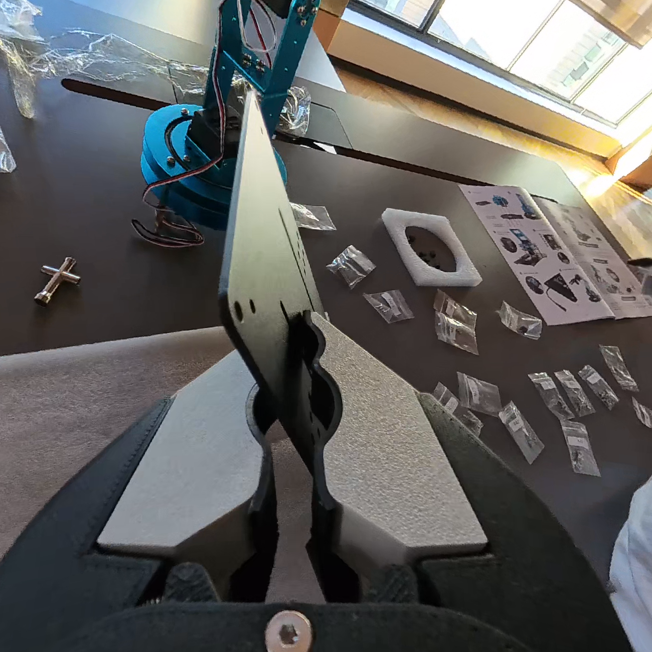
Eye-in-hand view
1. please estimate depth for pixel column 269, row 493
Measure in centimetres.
7.3 centimetres
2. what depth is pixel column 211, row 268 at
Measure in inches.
14.7 inches
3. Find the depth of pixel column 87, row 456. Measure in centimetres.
23.7 centimetres
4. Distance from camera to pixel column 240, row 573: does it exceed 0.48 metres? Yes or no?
no
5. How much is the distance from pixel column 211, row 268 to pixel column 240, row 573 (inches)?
9.9 inches
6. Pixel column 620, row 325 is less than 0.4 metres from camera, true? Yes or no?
no
